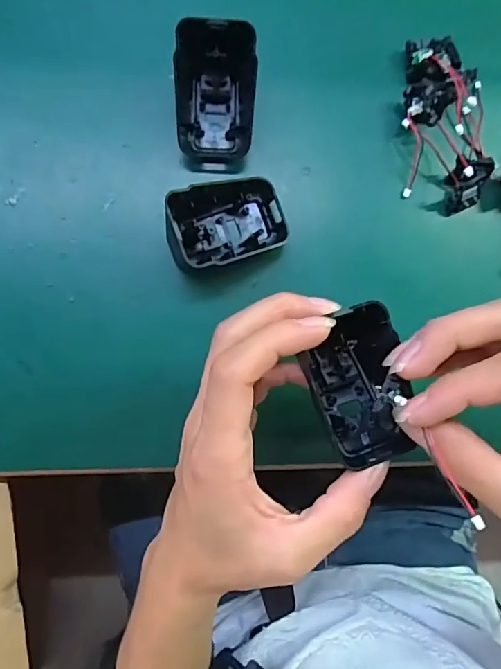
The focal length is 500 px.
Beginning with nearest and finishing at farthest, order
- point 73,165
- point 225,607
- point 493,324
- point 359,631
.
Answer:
point 493,324 → point 73,165 → point 359,631 → point 225,607

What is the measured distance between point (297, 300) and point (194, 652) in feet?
0.618

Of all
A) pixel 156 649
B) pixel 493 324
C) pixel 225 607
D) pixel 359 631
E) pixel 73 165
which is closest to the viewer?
pixel 493 324

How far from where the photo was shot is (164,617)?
9.31 inches

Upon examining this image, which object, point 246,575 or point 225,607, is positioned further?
point 225,607

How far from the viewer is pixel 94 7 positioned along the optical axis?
30.8 cm

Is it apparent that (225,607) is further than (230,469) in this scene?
Yes

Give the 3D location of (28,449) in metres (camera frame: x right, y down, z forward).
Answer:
(-0.139, 0.072, 0.311)

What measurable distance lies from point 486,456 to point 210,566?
12.5 centimetres

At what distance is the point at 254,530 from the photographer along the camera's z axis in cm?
21.0

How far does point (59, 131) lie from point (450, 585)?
43.6 centimetres

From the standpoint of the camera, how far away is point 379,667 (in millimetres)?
318

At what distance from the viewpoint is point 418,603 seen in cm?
37.1

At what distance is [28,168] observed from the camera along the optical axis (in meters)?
0.295

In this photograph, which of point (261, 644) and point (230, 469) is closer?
point (230, 469)

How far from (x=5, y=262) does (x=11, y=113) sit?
0.288ft

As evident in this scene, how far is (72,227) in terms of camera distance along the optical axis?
11.66 inches

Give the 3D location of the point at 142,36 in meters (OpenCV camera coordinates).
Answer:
(-0.068, -0.187, 0.311)

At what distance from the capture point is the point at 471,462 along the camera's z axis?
0.198 m

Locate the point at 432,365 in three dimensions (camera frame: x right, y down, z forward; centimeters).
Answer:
(7.3, 1.2, 20.0)

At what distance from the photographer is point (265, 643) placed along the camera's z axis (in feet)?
1.107

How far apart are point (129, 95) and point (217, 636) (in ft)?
1.235

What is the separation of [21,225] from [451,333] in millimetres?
245
